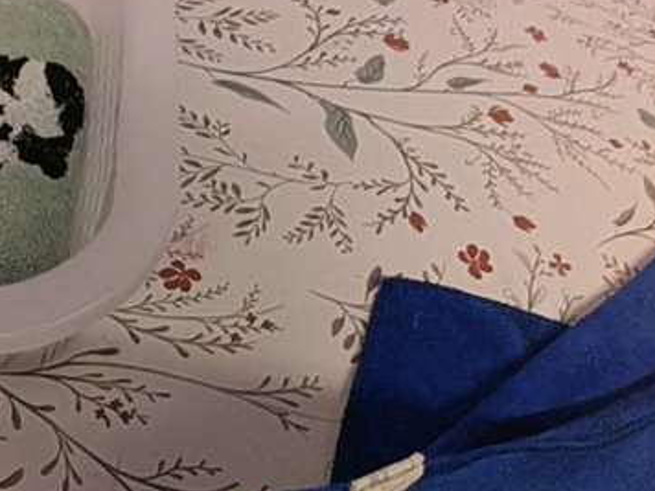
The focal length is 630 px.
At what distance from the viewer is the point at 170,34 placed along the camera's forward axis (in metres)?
0.159

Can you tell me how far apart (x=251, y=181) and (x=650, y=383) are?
0.197 metres

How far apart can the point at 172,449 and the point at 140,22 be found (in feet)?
0.443

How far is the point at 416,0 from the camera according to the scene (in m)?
0.388

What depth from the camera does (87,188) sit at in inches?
7.26

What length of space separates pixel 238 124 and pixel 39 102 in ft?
0.363

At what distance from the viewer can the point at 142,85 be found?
14.6 cm

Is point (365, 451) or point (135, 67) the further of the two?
point (365, 451)

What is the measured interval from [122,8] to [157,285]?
10.6 cm

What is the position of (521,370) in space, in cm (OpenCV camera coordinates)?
(7.6, 4.8, 23.5)

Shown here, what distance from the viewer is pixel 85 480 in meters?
0.182

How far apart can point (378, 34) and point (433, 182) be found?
0.376ft

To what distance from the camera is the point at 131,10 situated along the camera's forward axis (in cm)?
16.2

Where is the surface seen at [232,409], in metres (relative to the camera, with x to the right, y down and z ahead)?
(-0.032, 0.057, 0.210)

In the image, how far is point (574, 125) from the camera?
349mm

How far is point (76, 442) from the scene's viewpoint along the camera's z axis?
18.9 centimetres

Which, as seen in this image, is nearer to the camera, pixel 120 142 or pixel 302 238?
pixel 120 142

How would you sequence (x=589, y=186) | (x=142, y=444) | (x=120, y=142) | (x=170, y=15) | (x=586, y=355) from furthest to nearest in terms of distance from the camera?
1. (x=589, y=186)
2. (x=586, y=355)
3. (x=142, y=444)
4. (x=170, y=15)
5. (x=120, y=142)

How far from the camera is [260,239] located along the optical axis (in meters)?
0.252

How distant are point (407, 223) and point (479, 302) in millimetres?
48

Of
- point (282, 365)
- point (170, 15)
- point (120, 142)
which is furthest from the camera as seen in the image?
point (282, 365)

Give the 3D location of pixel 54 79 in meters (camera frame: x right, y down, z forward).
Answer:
(-0.094, -0.058, 0.198)

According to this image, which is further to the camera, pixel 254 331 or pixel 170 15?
pixel 254 331
